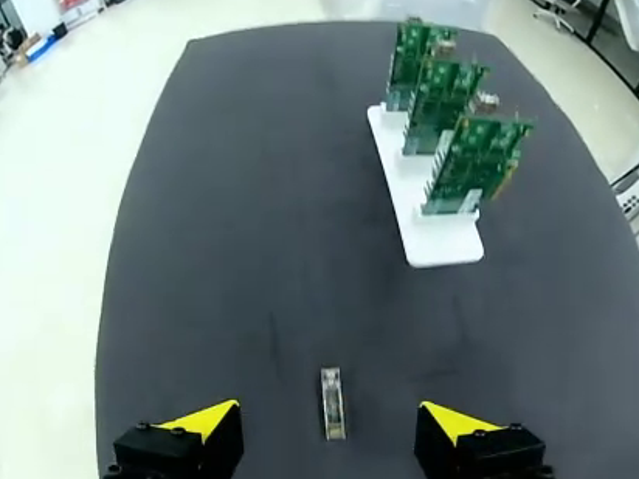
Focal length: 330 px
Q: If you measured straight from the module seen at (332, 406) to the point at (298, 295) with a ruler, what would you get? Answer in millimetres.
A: I get 101 mm.
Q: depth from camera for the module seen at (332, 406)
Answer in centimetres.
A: Maybe 23.2 cm.
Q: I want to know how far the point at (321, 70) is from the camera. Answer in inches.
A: 18.6 in, roughly.
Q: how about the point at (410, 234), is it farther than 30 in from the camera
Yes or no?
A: No
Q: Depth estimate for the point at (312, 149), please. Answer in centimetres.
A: It's 37.5 cm away.
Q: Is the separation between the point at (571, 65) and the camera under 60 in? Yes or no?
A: No
